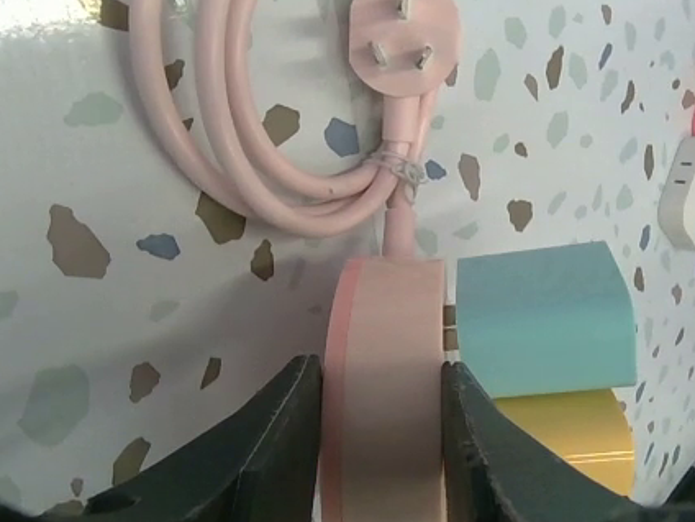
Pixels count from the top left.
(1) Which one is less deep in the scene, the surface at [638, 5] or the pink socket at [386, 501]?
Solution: the pink socket at [386, 501]
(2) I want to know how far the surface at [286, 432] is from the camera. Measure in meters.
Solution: approximately 0.100 m
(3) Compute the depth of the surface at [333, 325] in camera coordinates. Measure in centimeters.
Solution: approximately 15.5 cm
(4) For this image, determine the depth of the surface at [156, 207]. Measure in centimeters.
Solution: approximately 17.7 cm
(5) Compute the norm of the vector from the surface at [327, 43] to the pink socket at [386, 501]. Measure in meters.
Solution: approximately 0.137 m
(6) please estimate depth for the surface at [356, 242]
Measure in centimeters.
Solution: approximately 22.3 cm
